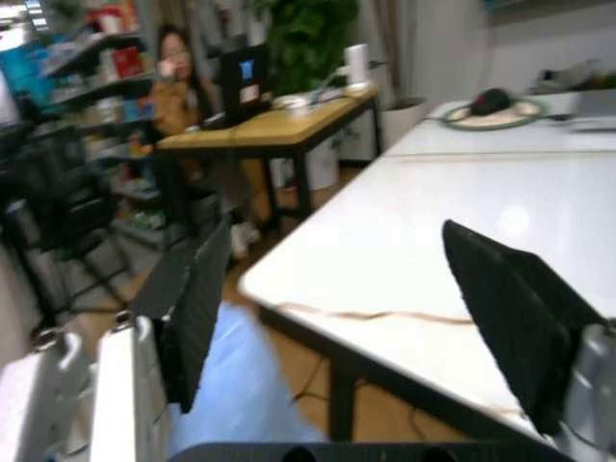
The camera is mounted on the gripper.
**Tell me which of the surface at column 487, row 113 and the surface at column 360, row 134 is more distant from the lens.
A: the surface at column 360, row 134 B: the surface at column 487, row 113**
A

**Tell me which of the surface at column 592, row 229 and the surface at column 445, row 64 is more distant from the lens.
A: the surface at column 592, row 229 B: the surface at column 445, row 64**
B

**Tell me which of the surface at column 418, row 338 and the surface at column 290, row 208 is more distant from the lens.
A: the surface at column 418, row 338 B: the surface at column 290, row 208**
B

**How far from the camera would you say the surface at column 271, row 228 is?
A: 5.4 feet B: 8.0 feet**
B

